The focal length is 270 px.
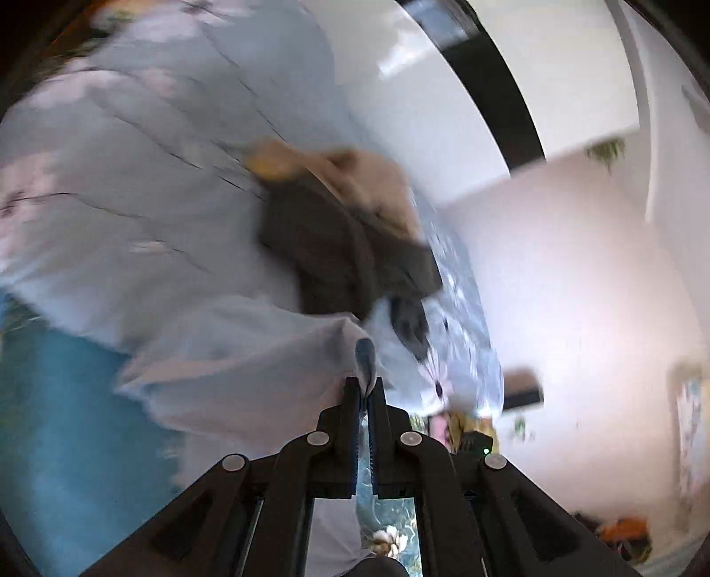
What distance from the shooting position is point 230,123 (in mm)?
398

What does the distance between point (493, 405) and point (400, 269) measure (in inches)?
34.23

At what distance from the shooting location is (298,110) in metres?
0.609

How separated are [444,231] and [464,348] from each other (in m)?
0.707

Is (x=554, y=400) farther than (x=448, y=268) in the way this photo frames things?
Yes

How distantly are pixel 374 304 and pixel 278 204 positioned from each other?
21.5cm

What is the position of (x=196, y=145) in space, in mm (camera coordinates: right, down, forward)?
(-262, -266, 333)

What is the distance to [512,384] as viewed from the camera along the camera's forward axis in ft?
6.715

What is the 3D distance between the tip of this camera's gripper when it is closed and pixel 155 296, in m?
0.265

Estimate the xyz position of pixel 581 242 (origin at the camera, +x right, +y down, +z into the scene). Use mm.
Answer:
(1612, -471, 1420)

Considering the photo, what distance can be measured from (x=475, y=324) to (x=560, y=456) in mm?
2143

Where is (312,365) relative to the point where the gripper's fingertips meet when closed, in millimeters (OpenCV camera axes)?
(-24, -3, 15)

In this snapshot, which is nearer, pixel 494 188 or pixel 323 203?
pixel 323 203

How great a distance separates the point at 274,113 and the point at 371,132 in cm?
72.5

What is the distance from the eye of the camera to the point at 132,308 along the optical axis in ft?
0.737

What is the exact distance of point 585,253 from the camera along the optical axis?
4.712 feet

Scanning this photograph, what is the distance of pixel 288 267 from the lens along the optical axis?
1.449ft

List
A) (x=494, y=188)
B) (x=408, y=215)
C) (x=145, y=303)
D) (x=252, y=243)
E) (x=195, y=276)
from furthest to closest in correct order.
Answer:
(x=494, y=188) → (x=408, y=215) → (x=252, y=243) → (x=195, y=276) → (x=145, y=303)

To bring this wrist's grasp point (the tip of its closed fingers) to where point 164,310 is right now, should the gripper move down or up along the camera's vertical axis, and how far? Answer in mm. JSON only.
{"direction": "up", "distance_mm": 32}

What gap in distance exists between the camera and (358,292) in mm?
433

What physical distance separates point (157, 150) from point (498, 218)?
1.946m

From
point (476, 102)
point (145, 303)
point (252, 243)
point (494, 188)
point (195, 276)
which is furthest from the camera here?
point (494, 188)

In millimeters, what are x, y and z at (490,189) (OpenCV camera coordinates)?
(928, -821, 1602)

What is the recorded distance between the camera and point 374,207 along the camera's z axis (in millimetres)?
463

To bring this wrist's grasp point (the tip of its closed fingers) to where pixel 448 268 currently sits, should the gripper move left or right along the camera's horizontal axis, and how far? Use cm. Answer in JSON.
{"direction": "right", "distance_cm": 39.8}

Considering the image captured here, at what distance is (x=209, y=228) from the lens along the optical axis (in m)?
0.336
